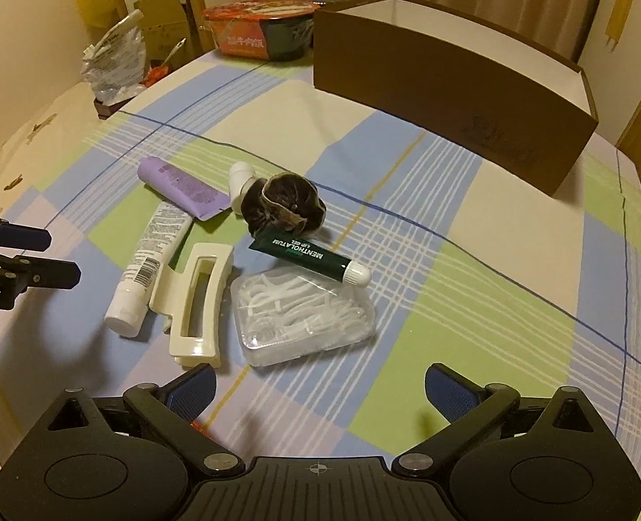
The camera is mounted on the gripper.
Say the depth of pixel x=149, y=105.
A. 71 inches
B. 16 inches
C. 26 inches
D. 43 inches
B. 16 inches
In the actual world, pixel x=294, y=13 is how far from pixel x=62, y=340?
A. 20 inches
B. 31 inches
A. 20 inches
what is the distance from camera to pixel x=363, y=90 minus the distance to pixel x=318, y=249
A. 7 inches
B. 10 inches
A. 7 inches
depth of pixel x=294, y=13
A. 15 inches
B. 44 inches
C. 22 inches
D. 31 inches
A. 15 inches
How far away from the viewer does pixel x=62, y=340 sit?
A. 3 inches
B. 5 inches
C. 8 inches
C. 8 inches
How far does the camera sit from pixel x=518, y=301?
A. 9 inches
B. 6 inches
A. 9 inches
